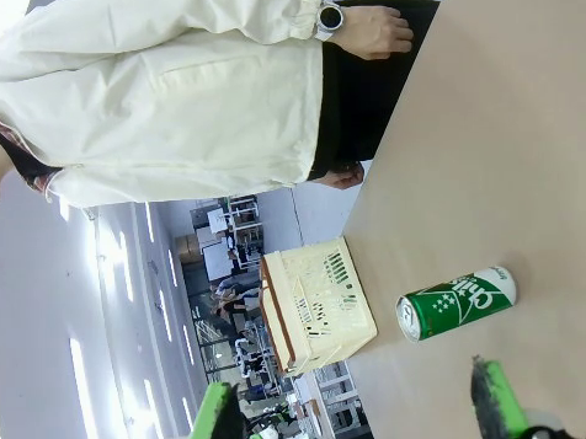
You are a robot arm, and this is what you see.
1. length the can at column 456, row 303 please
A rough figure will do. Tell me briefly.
About 14 cm, I think.
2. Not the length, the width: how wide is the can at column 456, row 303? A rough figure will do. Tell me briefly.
My estimate is 5 cm.
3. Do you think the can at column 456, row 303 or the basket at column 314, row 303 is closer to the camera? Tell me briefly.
Going with the can.
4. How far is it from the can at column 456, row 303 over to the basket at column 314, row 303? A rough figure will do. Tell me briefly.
Estimated: 56 cm.
